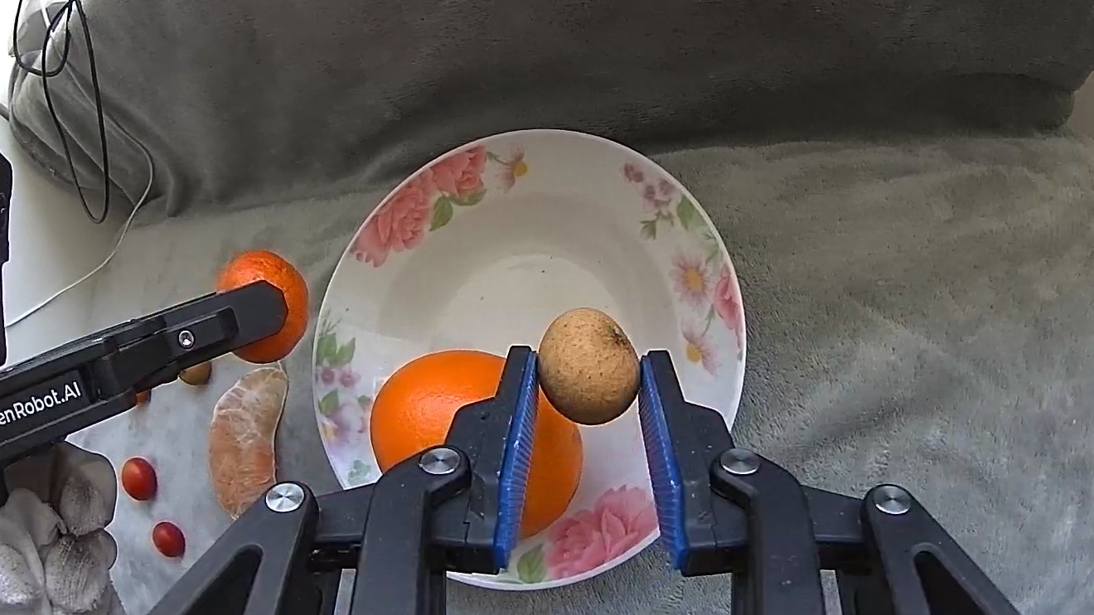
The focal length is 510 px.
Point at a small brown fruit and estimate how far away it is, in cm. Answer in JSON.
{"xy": [586, 353], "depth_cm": 11.3}
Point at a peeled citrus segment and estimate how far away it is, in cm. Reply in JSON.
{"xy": [240, 443], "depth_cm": 20.6}
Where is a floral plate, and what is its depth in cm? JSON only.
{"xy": [517, 230], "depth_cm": 22.1}
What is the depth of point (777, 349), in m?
0.179
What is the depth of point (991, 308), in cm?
15.4
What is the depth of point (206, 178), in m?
0.341
